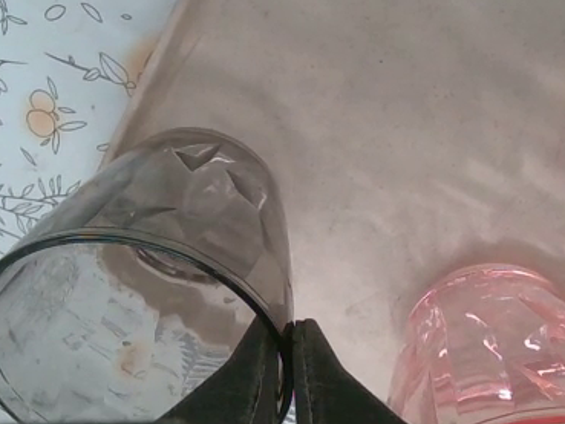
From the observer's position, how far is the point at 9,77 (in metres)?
0.207

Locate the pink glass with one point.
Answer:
(522, 346)

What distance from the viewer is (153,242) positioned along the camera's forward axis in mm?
120

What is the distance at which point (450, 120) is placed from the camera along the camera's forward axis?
0.620ft

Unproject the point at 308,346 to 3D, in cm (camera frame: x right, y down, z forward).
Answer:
(0.5, 2.6, 11.6)

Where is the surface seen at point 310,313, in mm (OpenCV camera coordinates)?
(10, 38, 223)

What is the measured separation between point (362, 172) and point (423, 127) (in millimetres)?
24

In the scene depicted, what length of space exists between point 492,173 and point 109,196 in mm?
121

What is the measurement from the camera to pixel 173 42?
19.2 cm

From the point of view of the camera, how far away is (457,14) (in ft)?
0.582

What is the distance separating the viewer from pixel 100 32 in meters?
0.197

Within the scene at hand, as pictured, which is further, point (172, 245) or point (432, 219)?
point (432, 219)

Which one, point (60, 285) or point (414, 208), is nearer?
point (60, 285)

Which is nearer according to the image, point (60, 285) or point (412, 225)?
point (60, 285)

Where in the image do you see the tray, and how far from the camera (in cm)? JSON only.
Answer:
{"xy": [492, 71], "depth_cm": 18.2}

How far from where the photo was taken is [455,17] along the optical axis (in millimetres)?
178

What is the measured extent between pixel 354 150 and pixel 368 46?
33 millimetres

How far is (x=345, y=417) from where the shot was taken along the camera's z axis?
0.082m

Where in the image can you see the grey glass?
[132, 285]

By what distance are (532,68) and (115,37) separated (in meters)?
0.129
